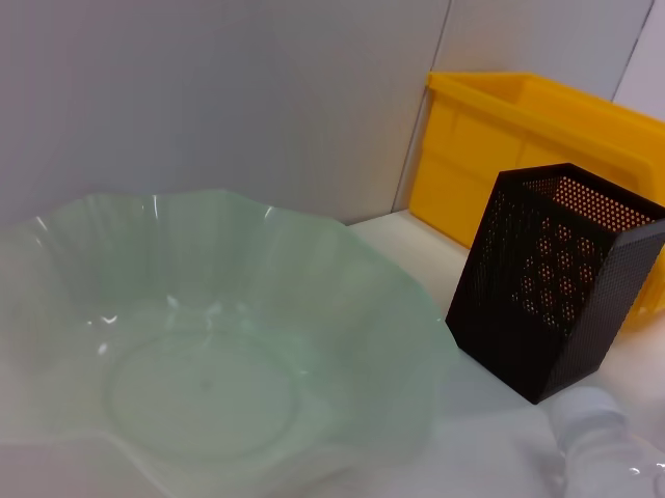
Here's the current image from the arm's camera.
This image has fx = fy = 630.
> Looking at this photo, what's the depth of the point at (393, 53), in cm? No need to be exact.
44 cm
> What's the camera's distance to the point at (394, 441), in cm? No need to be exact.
27 cm
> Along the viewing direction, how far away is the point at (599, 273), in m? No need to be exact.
0.31 m
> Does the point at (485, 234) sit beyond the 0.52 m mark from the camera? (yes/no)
no
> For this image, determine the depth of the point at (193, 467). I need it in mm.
272 mm
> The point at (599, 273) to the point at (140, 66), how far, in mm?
246 mm
